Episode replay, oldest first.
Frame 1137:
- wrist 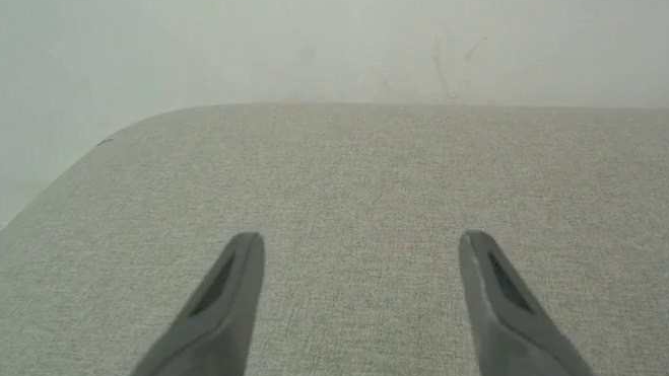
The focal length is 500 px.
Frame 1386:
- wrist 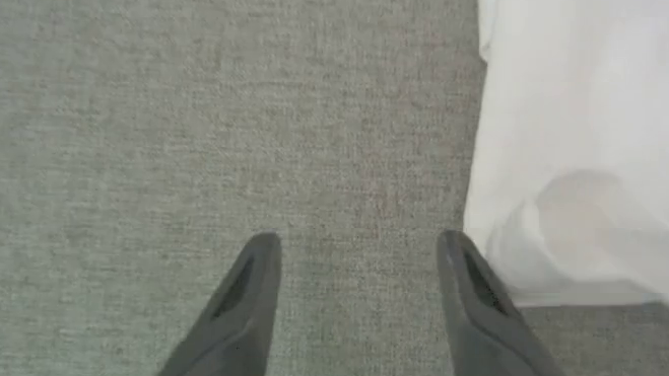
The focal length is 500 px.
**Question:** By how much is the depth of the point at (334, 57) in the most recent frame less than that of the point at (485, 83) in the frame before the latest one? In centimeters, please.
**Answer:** 38.5 cm

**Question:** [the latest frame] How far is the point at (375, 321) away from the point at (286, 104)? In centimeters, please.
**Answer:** 6.6 cm

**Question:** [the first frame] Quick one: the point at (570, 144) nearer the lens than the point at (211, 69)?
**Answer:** yes

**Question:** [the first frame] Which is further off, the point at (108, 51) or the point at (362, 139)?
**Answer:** the point at (108, 51)

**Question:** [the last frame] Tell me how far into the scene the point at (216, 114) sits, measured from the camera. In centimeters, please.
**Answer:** 14.5 cm

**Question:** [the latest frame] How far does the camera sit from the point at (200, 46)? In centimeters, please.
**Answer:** 14.7 cm

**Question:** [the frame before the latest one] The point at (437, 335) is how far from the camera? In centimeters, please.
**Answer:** 21.3 cm

